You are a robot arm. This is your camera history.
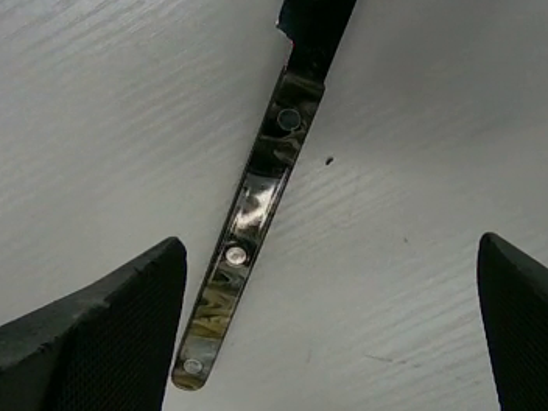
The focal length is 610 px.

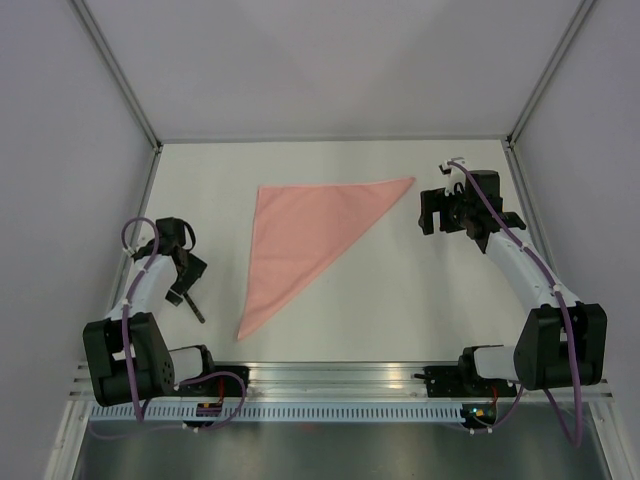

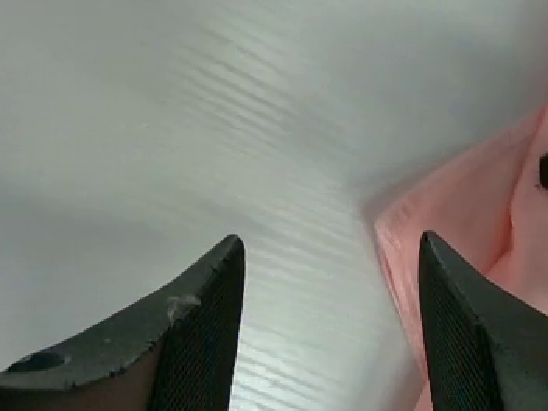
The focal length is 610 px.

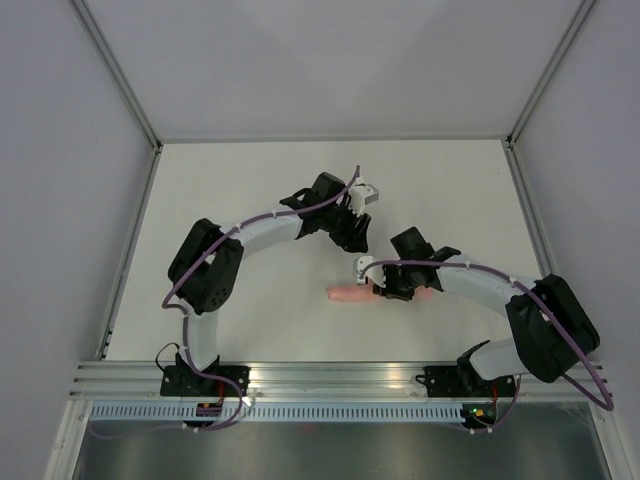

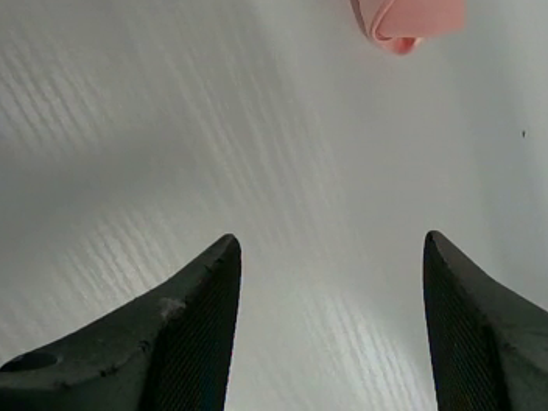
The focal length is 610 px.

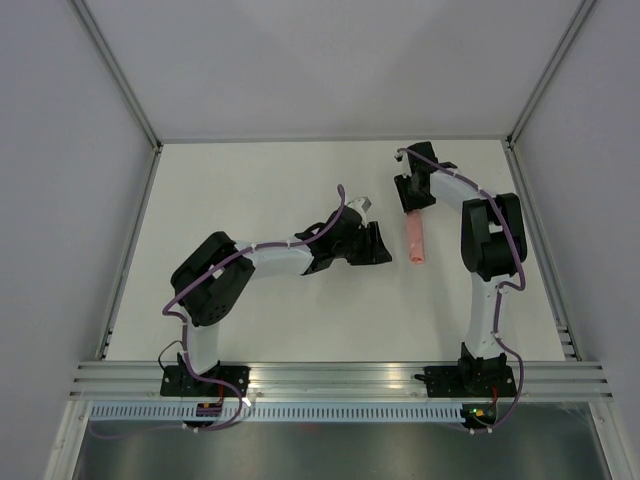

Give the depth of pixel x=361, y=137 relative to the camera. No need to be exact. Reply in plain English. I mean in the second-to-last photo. Pixel x=361, y=137 sits 0.23 meters from the camera.
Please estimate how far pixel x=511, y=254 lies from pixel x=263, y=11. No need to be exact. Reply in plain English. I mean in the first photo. Straight-line distance, pixel x=511, y=254 to pixel x=263, y=11: 0.09 meters.
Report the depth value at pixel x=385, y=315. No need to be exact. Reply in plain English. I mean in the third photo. From the lens, pixel x=385, y=315 is about 0.23 meters away.
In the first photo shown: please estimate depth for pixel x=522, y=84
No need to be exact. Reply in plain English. Pixel x=522, y=84 appears at a camera distance of 0.16 meters.
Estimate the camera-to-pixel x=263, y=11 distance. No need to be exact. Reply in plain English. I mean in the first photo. From where the picture was taken, pixel x=263, y=11 is about 0.16 meters away.
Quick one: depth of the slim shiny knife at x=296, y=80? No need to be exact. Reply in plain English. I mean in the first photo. The z-distance from the camera to the slim shiny knife at x=296, y=80 is 0.16 meters.
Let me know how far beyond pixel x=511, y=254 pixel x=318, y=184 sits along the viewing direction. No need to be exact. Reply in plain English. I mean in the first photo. Pixel x=318, y=184 sits deeper in the scene than pixel x=511, y=254, by 0.05 meters.
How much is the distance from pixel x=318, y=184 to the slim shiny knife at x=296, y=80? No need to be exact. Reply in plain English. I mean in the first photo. The vector from pixel x=318, y=184 to the slim shiny knife at x=296, y=80 has a length of 0.03 meters.
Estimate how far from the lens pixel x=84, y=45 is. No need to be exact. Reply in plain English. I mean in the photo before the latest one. Seen from the camera, pixel x=84, y=45 lies at a depth of 0.16 meters.
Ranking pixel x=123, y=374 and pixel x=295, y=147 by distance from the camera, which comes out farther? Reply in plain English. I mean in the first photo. As for pixel x=123, y=374 and pixel x=295, y=147, the farther away is pixel x=295, y=147.
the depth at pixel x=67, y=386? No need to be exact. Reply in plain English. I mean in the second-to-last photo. The camera is separated from pixel x=67, y=386 by 0.06 meters.
